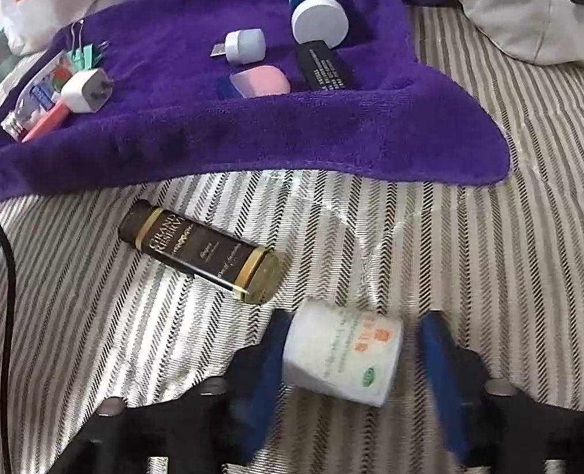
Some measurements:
Of the small white bottle at (345, 360) and the purple towel at (235, 148), which is a longer way from the camera?
The purple towel
Of the point at (133, 88) and the point at (446, 106), which is a longer way from the camera?
The point at (133, 88)
Of the point at (519, 331) and the dark brown bottle at (200, 248), which is a longer way from the camera?
The dark brown bottle at (200, 248)
Of the point at (549, 233) and the point at (485, 78), which is a longer way from the camera?
The point at (485, 78)
Of the point at (467, 292) and the point at (221, 397), which is a longer way from the camera?
The point at (467, 292)
How far is the purple towel at (235, 148) away from the small white bottle at (345, 360)? In inches, please.
About 4.1 inches
What distance separates the dark brown bottle at (200, 248) from the point at (485, 78)? In inches, please.
About 7.7 inches
